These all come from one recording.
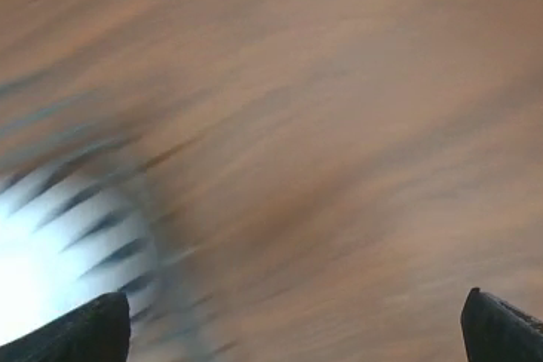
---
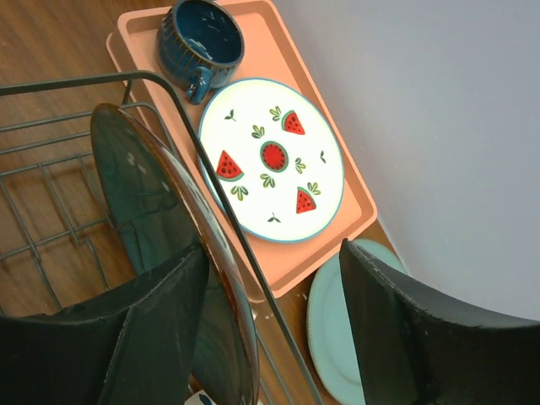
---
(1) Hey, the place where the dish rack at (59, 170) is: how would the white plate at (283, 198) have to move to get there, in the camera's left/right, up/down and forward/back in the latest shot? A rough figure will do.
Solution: 21 centimeters left / 2 centimeters up / 10 centimeters back
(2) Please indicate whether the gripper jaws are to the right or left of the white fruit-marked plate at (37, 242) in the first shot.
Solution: right
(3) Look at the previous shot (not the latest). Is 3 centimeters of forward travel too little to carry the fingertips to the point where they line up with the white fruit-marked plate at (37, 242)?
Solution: yes
